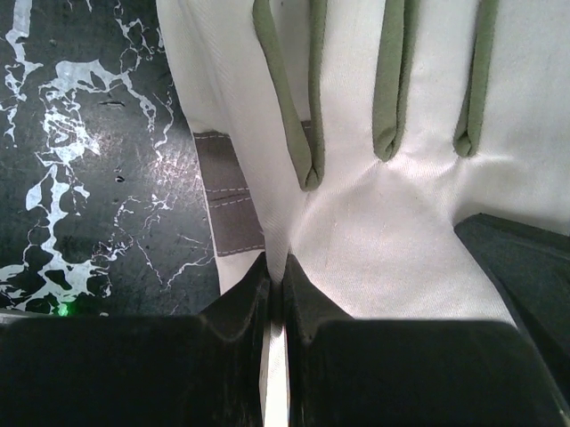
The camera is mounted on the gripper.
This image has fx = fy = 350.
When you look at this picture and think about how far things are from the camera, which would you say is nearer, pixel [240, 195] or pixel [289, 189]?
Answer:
Pixel [289, 189]
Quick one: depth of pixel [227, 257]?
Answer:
8.1 inches
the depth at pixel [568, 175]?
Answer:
5.2 inches
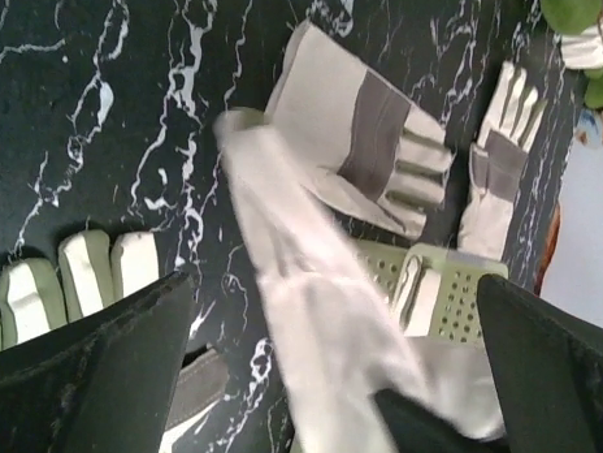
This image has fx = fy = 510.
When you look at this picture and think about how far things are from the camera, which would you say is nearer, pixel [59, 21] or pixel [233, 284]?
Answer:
Pixel [59, 21]
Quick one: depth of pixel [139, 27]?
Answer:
13.4 inches
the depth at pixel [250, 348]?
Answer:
18.3 inches
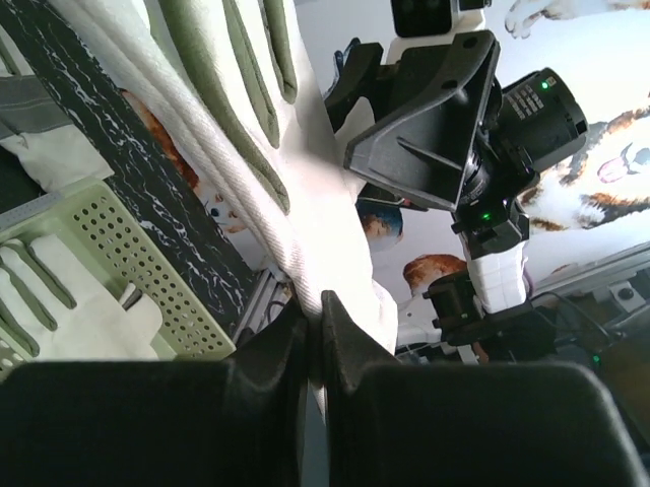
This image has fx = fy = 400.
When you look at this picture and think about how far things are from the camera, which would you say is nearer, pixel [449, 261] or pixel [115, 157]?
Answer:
Pixel [115, 157]
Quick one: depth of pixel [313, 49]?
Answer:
28.2 inches
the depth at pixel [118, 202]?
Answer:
18.7 inches
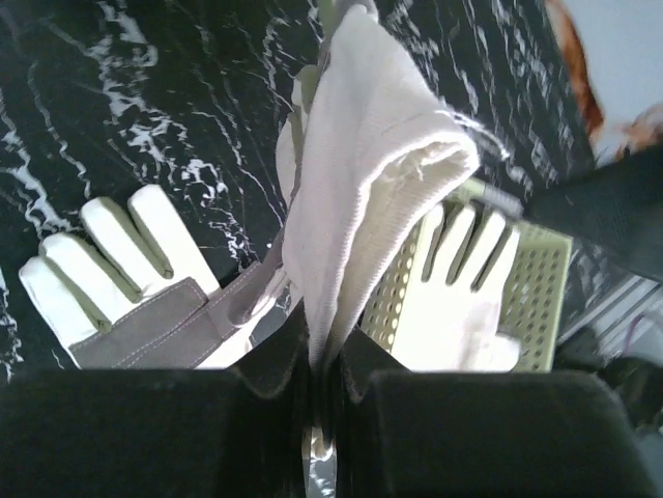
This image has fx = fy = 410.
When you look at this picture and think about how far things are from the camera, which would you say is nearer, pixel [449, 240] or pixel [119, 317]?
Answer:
Pixel [119, 317]
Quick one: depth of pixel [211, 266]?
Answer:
15.2 inches
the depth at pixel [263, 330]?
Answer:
15.9 inches
